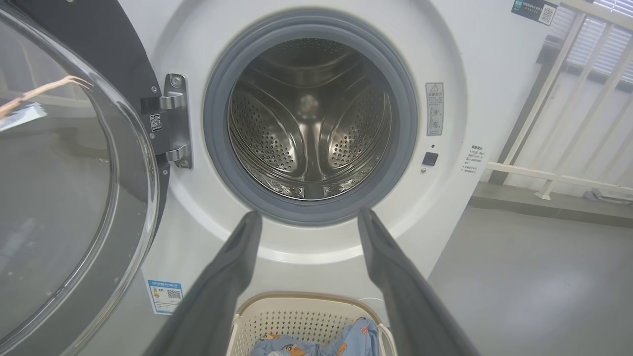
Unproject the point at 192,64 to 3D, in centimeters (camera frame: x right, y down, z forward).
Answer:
(-17.8, -17.6, 33.7)

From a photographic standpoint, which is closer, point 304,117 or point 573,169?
point 304,117

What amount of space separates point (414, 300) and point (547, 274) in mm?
1329

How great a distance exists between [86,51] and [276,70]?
0.50 m

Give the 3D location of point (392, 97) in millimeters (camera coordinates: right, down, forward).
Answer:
(118, -144, 381)

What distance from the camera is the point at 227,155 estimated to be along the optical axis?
0.40 m

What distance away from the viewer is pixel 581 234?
1.30 meters

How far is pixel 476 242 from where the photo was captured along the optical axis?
111.6cm

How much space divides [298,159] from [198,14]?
510 millimetres

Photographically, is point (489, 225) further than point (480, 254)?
Yes

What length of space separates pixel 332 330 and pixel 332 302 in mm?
78

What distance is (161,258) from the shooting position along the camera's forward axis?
18.44 inches

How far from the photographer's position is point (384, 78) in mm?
371

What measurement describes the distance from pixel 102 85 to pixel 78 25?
2.85 inches

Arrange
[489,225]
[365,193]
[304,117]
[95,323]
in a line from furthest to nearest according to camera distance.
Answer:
[489,225], [304,117], [365,193], [95,323]

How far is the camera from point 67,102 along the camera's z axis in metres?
0.21

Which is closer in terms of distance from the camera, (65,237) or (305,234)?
(65,237)

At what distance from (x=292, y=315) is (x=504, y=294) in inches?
30.98

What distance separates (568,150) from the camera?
4.565 ft

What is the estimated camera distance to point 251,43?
330 millimetres

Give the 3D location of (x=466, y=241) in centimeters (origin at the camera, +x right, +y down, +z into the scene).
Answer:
(68.4, 24.4, 111.3)

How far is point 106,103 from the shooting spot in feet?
0.66

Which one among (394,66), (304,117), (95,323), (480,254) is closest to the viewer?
(95,323)
